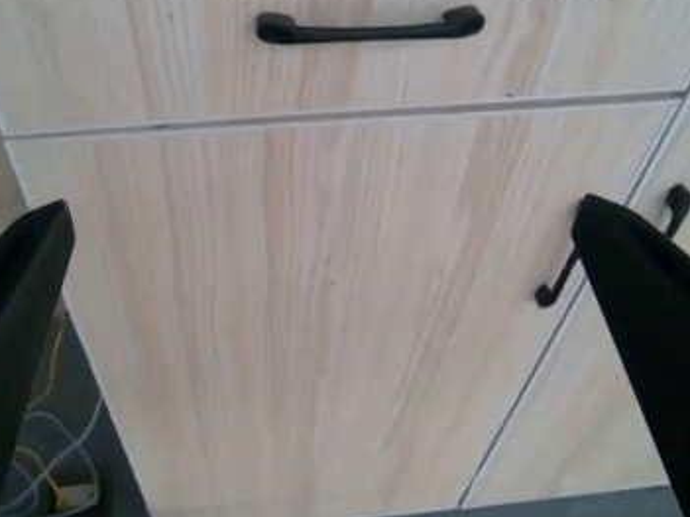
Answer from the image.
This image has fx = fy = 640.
Which is closer to the camera if you compare the black handle @ (370, 34) and the spot at pixel (356, 181)?
Answer:
the black handle @ (370, 34)
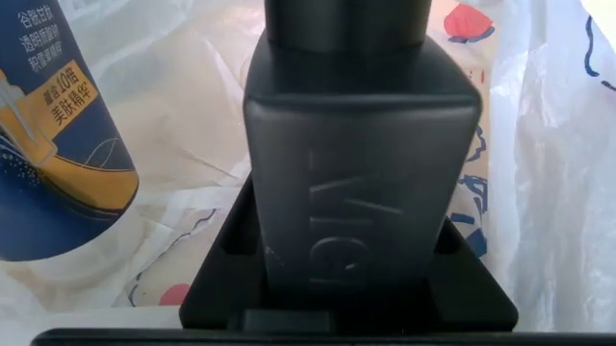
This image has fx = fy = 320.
Which is closer to the camera if you compare the spot at pixel (135, 63) and the blue pouch @ (58, 135)?
Answer:
the blue pouch @ (58, 135)
